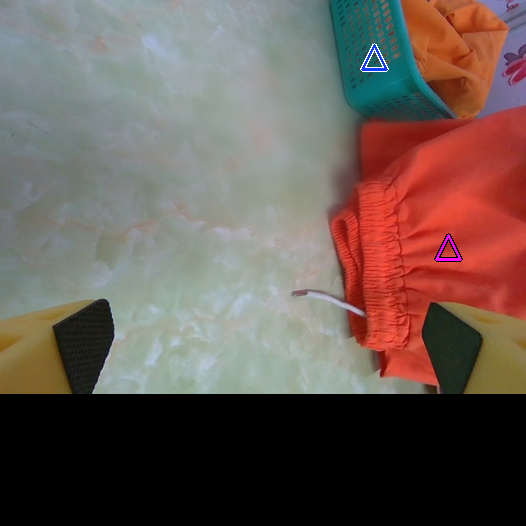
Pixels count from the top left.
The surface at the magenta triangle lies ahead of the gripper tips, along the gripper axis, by 189 millimeters.
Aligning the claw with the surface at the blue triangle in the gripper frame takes 133 millimeters to the right and 28 millimeters up.
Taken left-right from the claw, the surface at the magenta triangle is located 180 millimeters to the right.
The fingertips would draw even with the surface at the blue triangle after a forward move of 376 millimeters.
